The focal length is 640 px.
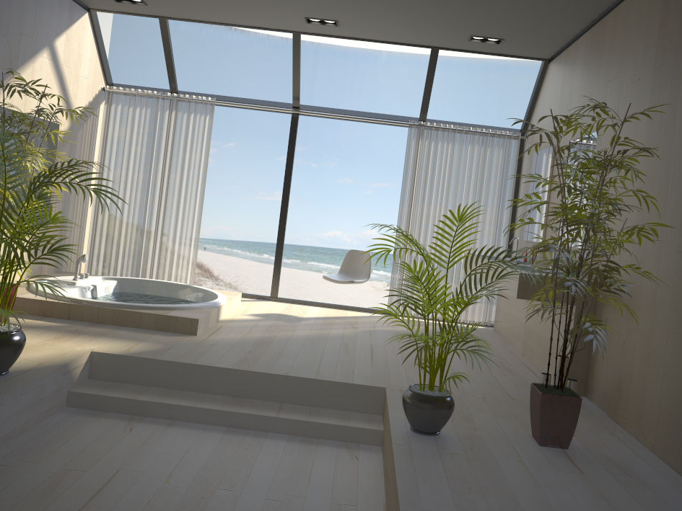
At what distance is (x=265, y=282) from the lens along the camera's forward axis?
1718 cm

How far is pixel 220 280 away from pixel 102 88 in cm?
1047

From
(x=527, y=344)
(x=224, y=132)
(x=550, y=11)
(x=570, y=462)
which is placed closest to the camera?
(x=570, y=462)

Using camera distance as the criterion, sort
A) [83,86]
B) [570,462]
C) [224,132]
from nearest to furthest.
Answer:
[570,462], [83,86], [224,132]

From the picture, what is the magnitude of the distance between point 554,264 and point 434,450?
1.01 meters

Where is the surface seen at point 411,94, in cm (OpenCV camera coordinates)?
(187, -431, 1684)

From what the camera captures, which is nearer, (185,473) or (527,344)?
(185,473)

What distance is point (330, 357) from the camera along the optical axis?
182 inches

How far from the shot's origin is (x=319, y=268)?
17.3 m

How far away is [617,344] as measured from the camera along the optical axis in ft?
12.7

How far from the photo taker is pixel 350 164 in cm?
1707

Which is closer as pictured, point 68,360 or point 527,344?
point 68,360

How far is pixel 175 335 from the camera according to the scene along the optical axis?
474cm

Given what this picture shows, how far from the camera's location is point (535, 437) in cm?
328

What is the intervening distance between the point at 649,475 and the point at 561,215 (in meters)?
1.25

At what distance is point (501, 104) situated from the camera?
16380 millimetres

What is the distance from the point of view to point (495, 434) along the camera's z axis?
330cm

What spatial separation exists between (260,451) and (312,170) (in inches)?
553

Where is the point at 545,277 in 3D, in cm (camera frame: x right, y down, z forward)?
(102, 11, 319)

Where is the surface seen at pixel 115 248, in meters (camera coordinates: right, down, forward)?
(-2.43, -0.08, 6.92)

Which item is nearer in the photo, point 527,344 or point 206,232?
point 527,344

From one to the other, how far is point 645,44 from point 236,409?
131 inches

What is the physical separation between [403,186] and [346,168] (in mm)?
10459
